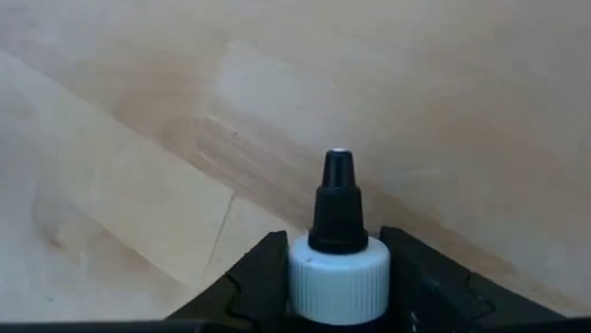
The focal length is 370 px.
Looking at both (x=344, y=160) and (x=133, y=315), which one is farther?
(x=133, y=315)

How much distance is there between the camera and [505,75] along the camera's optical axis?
8.1 centimetres

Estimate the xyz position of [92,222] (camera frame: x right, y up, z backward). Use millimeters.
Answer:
(-80, -22, -144)

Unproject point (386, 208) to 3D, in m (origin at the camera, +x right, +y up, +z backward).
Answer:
(0.024, -0.011, -0.097)

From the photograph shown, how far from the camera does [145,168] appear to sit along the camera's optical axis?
0.128m

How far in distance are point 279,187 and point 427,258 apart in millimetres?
46

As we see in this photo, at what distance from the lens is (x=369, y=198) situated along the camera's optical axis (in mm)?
98

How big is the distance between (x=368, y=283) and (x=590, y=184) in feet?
0.173

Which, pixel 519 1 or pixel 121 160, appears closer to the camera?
pixel 519 1

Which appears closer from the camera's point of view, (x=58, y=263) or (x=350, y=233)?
(x=350, y=233)

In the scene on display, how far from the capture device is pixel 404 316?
0.085m

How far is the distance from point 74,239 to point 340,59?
0.130 meters

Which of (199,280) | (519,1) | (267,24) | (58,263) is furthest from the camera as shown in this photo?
(58,263)

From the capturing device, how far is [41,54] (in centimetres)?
14.0

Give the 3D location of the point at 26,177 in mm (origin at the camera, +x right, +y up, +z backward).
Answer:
(-115, -5, -156)

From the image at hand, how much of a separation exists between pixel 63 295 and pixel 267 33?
0.144 meters

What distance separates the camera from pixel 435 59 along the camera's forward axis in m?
0.086

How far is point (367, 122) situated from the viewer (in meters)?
0.095

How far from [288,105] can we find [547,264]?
0.075 metres

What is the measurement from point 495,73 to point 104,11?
12.1 centimetres

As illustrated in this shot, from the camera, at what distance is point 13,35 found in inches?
5.69

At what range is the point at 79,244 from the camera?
14.9 cm

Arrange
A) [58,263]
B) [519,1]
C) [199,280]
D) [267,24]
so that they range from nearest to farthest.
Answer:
[519,1], [267,24], [199,280], [58,263]
